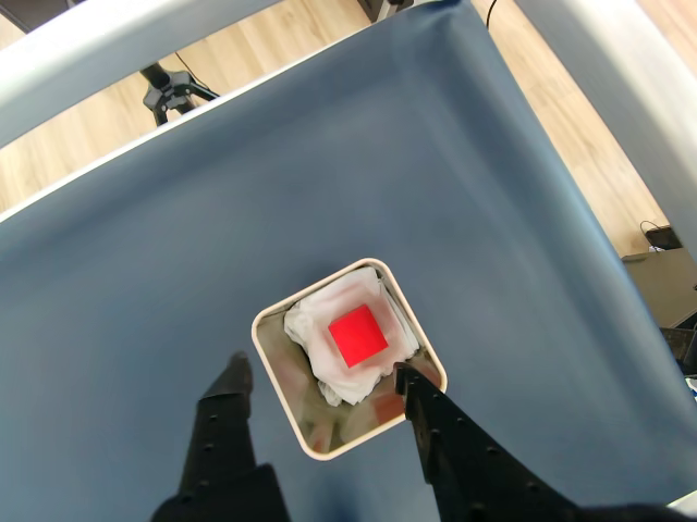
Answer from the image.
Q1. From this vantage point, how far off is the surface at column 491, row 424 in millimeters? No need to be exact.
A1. 198 mm.

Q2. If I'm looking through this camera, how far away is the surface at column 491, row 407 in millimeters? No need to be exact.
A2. 198 mm.

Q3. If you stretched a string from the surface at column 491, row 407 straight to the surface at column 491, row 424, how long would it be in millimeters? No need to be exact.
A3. 13 mm.

